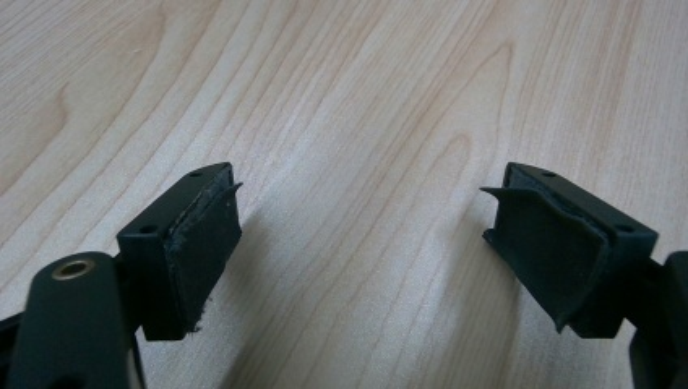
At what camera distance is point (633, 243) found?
62 millimetres

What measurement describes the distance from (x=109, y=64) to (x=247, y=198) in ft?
0.261

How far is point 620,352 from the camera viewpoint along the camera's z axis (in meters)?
0.090

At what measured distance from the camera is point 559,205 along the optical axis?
0.243ft

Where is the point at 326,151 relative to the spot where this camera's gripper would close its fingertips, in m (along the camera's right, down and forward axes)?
(-0.010, -0.010, 0.008)

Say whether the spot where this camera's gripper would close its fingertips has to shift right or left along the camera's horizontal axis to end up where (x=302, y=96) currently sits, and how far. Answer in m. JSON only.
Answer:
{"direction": "left", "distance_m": 0.019}

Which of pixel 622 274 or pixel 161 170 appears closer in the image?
pixel 622 274

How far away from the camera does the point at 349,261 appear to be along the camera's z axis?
0.101 metres

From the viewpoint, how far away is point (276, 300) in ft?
0.318

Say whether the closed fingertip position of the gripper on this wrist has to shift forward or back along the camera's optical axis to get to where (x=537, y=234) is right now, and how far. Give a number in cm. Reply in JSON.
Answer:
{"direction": "back", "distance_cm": 2.9}

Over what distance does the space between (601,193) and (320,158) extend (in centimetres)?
8.9

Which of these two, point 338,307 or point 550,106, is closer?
point 338,307

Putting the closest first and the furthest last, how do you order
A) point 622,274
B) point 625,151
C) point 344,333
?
1. point 622,274
2. point 344,333
3. point 625,151

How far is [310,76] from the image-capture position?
0.128 m

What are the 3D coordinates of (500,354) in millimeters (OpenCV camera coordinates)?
(41, 41, 91)

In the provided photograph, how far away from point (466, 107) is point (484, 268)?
5.6 centimetres

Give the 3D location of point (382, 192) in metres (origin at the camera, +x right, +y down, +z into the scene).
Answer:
(0.012, -0.001, 0.110)

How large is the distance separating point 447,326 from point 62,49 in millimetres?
167

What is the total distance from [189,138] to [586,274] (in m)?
0.116

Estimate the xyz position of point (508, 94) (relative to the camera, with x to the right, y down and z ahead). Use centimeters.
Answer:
(5.9, -3.6, 12.5)

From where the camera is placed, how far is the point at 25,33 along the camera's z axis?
136mm

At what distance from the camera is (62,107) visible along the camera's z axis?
0.402 ft

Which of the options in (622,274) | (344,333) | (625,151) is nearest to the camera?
(622,274)

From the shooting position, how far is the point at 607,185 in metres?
0.111

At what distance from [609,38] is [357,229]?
12.7 cm

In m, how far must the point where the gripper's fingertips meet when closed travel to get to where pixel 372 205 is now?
0.009
